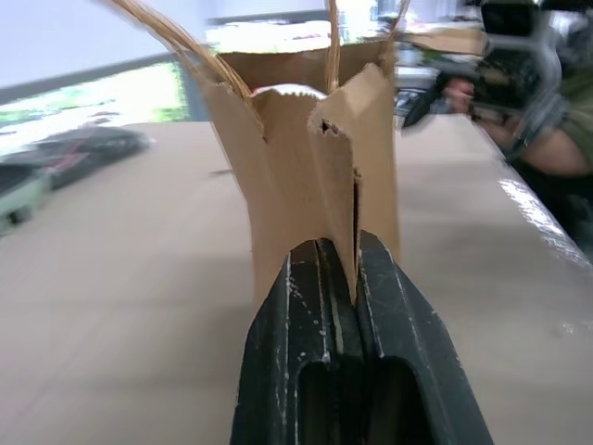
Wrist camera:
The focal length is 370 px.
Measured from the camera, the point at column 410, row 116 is 34.4 cm away.
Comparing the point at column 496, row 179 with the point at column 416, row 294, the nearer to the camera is the point at column 416, row 294.
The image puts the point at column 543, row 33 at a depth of 26.1 cm.
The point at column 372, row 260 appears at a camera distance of 7.1 cm.
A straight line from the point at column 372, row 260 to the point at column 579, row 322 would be 23.6 cm long.
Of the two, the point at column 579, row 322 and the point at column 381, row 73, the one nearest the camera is the point at column 381, row 73.
